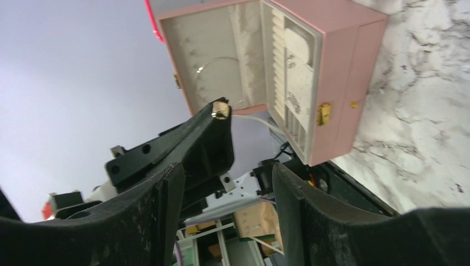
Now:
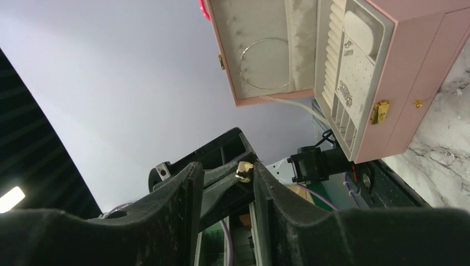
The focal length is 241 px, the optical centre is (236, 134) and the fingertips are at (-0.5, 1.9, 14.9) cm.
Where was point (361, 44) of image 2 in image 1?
[300, 54]
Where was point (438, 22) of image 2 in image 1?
[355, 33]
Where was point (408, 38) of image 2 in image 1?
[336, 46]
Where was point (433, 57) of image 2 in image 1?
[358, 63]
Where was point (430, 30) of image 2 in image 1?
[351, 39]
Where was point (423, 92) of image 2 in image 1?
[355, 94]
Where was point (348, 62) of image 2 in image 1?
[293, 73]
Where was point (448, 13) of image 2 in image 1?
[361, 26]
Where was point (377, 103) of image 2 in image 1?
[320, 106]
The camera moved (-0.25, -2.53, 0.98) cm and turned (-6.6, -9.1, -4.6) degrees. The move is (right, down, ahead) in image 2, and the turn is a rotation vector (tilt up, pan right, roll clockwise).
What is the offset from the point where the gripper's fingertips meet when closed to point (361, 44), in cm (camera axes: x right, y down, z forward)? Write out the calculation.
Same point in image 1: (300, 54)
Lens distortion: small, but there's too little parallax to triangulate reliably
Depth ≈ 26.3 cm
Right of the camera ≈ 13.8 cm
Down from the camera ≈ -10.0 cm
From the fingertips = (right, down, depth) − fingertips = (13.8, -10.0, 26.3) − (-0.5, 1.9, 14.9) = (14.3, -11.9, 11.4) cm
If I closed now, would that point be between the fingertips? no
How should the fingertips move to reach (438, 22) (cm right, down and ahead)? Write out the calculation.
Same point in image 1: (355, 33)
Lens distortion: small
With the camera's turn undone = (355, 33) rotated by (6.6, 9.1, 4.6) degrees = (427, -1)
Parallax in y = -1 − 22 = -23 px
Pixels from centre = -1 − 134 = -135 px
Depth = (focal length × move down − pixels from centre × move ahead) ÷ parallax = (241 × (-2.53) − (-135) × 0.98) ÷ (-23) = (-609.73 − (-132.3)) ÷ (-23) = -477.43 ÷ (-23) = 20.8 cm
Right of the camera ≈ 17.7 cm
Down from the camera ≈ -9.8 cm
From the fingertips = (right, down, depth) − fingertips = (17.7, -9.8, 20.8) − (-0.5, 1.9, 14.9) = (18.2, -11.7, 5.9) cm
If I closed now, would that point be between the fingertips? no
